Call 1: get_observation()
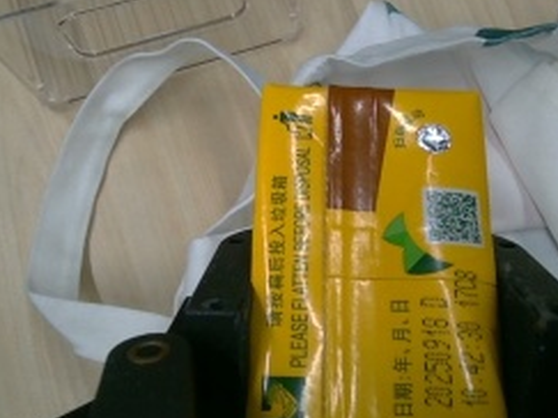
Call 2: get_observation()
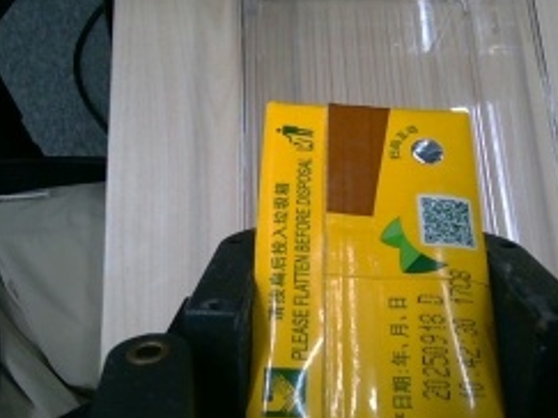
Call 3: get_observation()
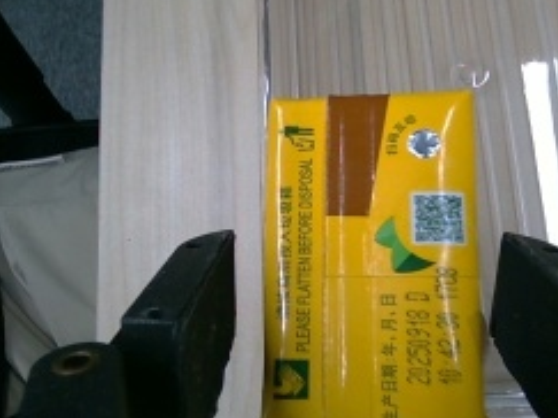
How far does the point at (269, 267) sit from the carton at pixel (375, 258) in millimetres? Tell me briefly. 19 mm
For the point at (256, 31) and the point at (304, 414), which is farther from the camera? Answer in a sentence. The point at (256, 31) sits farther back.
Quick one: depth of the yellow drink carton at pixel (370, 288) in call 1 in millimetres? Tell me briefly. Estimated at 78 mm.
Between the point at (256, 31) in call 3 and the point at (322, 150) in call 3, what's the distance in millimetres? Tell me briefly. Somewhere around 158 mm.
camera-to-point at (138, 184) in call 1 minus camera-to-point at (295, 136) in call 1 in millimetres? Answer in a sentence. The point at (138, 184) in call 1 is farther by 187 mm.
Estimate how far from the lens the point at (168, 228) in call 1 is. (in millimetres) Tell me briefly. 267 mm or so.
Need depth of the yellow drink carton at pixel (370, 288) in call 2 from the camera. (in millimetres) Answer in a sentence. The camera is 70 mm from the yellow drink carton at pixel (370, 288) in call 2.
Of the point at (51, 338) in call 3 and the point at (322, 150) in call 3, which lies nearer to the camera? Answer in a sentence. The nearer one is the point at (322, 150) in call 3.
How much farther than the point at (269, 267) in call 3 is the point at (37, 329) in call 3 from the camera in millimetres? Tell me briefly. Something like 229 mm.
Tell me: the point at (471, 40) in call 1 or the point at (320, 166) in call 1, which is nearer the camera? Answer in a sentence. The closer one is the point at (320, 166) in call 1.
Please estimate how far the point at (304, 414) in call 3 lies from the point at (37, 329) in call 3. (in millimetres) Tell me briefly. Just about 285 mm.
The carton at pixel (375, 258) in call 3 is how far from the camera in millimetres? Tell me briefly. 88 mm.
